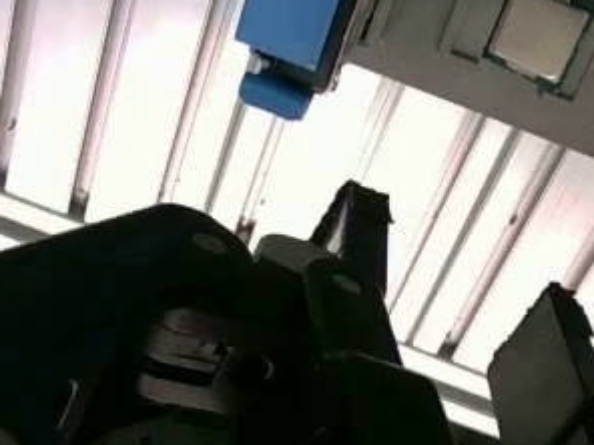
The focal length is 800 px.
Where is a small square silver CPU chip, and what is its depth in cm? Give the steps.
Pixel: (540, 25)
Edge pixels: (502, 16), (573, 49)
Span in pixels = sqrt((573 - 502)^2 + (49 - 16)^2) = 78 px
Real span ≈ 3.2 cm
Distance = focal length * real span / span in pixels = 800 * 3.2 / 78 = 32.8 cm
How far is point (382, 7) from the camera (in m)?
0.296
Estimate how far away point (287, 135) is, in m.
0.367
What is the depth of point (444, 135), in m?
0.364
